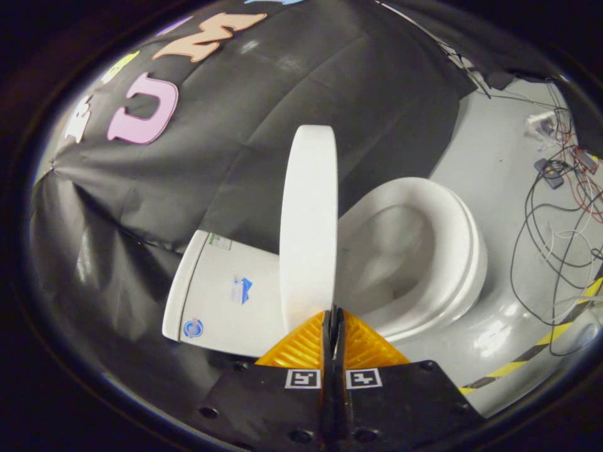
Taking depth into account, the tank at x=222, y=295 and the toilet lid at x=308, y=226 are 414mm apart.
Seen from the camera, the tank at x=222, y=295 lies at a depth of 440mm.
distance from the black cloth wall at x=281, y=88 to pixel x=313, y=382 is roughly 722mm
Of the two, the grey floor at x=495, y=169 and the toilet lid at x=308, y=226, the one nearest the camera is the toilet lid.
The distance between the lens and the black cloth wall at x=281, y=88 is 503mm.
From the lens, pixel x=313, y=382 is about 58mm away.
Of the two, pixel x=237, y=194 and pixel x=175, y=322, the one nearest the camera is pixel x=175, y=322.
Pixel x=237, y=194 and the grey floor at x=495, y=169 are 955mm apart.
